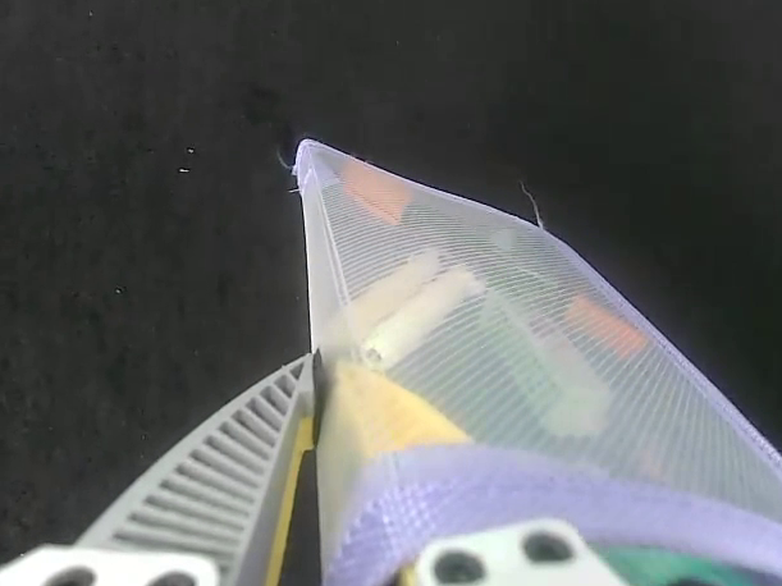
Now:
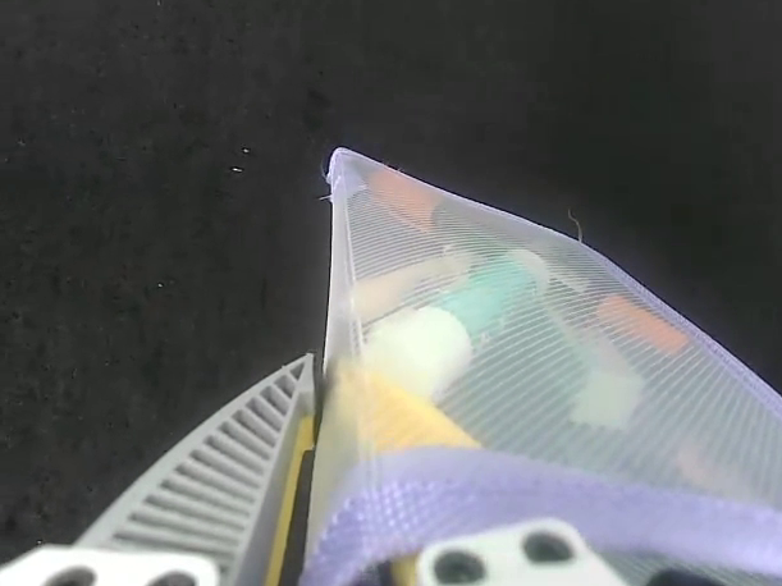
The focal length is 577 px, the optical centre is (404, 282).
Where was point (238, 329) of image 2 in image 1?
[199, 328]
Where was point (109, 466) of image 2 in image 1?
[83, 473]
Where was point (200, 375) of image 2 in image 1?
[165, 376]
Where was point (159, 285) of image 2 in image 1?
[116, 292]
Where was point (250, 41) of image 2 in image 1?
[184, 43]
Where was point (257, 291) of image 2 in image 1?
[214, 288]
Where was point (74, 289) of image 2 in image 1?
[32, 303]
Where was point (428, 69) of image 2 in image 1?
[364, 55]
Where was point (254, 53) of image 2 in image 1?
[189, 54]
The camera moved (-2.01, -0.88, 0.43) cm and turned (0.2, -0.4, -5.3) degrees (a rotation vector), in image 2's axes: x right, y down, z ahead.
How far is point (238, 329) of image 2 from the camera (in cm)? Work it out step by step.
Match in image 1: (199, 328)
Lens distortion: small
Without the rotation = (199, 328) rotated by (-0.2, 0.4, 5.3) degrees = (200, 311)
Disparity in x = 200 - 238 = -38 px
Pixels from centre = 200 - 404 = -204 px
Depth = (focal length * move right - pixels from centre * move ahead) / disparity = (577 * (-2.01) - (-204) * 0.43) / (-38) = (-1159.77 - (-87.72)) / (-38) = -1072.05 / (-38) = 28.2 cm
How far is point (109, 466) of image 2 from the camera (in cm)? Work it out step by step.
Match in image 1: (83, 473)
Lens distortion: small
Without the rotation = (83, 473) rotated by (-0.2, 0.4, 5.3) degrees = (72, 444)
Disparity in x = 72 - 109 = -37 px
Pixels from centre = 72 - 404 = -332 px
Depth = (focal length * move right - pixels from centre * move ahead) / disparity = (577 * (-2.01) - (-332) * 0.43) / (-37) = (-1159.77 - (-142.76)) / (-37) = -1017.01 / (-37) = 27.5 cm
